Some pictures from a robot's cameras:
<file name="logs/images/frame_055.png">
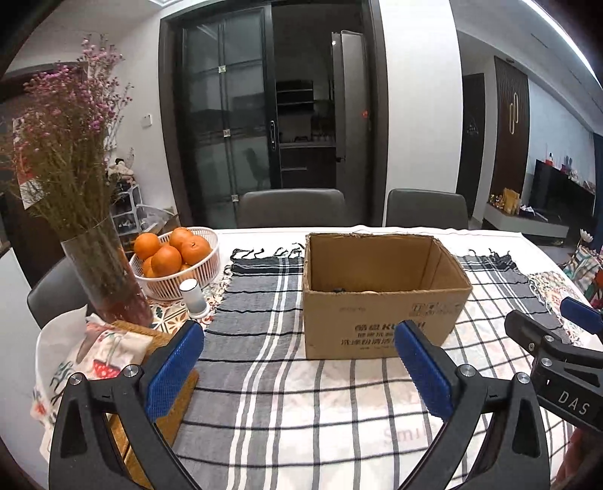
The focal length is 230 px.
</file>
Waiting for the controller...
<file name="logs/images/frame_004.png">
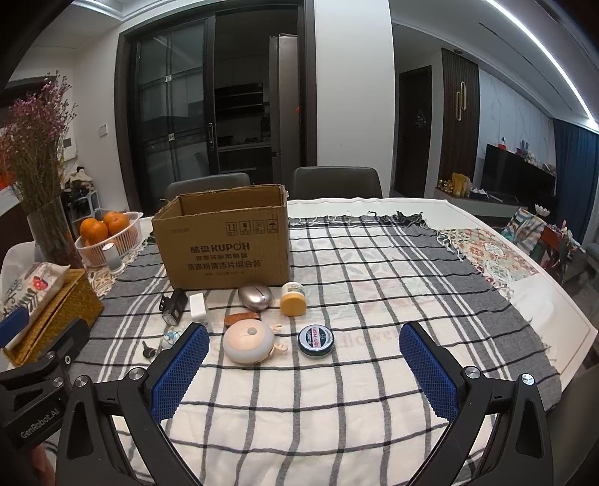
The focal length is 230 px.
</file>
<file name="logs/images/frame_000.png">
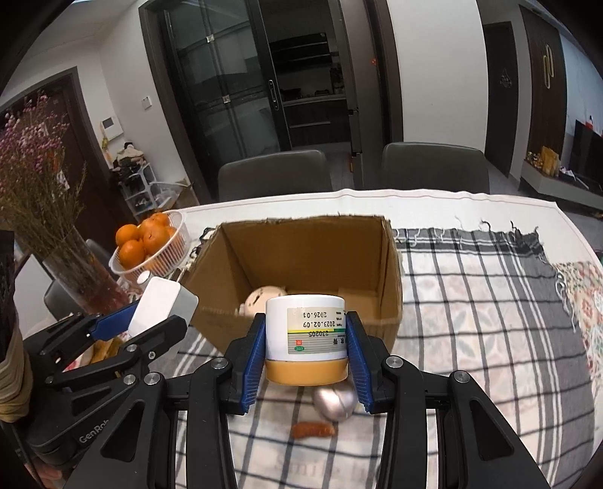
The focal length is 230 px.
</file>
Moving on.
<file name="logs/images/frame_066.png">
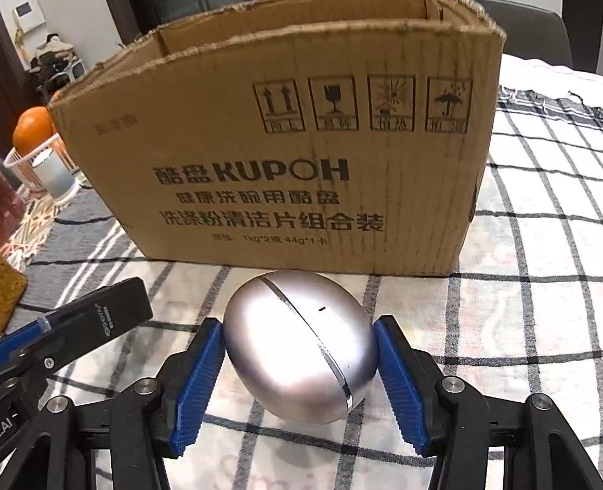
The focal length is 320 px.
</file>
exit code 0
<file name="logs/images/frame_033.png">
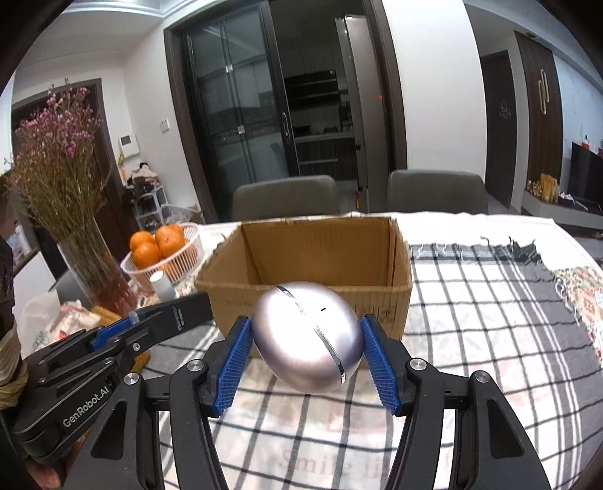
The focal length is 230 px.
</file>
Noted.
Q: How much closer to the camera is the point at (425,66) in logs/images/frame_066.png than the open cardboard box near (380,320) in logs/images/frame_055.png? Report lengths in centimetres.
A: 18.6 cm
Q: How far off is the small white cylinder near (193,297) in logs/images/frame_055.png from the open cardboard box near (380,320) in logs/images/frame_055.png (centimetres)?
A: 33.3 cm
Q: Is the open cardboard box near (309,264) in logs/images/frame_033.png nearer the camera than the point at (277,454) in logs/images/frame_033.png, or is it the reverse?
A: The point at (277,454) in logs/images/frame_033.png
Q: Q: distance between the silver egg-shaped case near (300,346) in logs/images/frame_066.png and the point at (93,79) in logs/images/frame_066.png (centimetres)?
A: 20.9 cm
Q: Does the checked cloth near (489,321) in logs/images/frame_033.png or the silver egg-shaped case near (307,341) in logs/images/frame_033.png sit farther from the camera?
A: The checked cloth
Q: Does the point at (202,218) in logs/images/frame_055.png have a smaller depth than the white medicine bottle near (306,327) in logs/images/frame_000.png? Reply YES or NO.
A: NO
